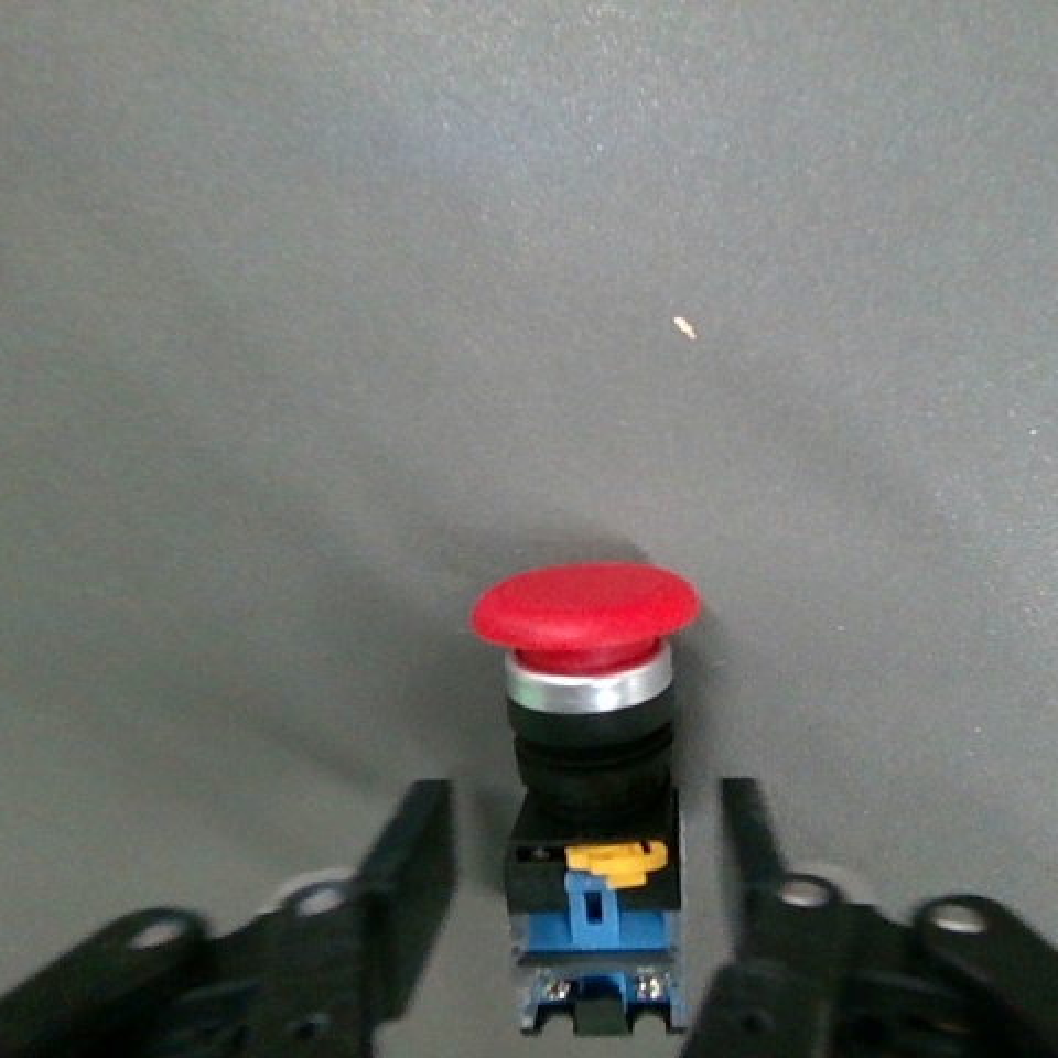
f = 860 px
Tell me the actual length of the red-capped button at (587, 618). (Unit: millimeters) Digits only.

36

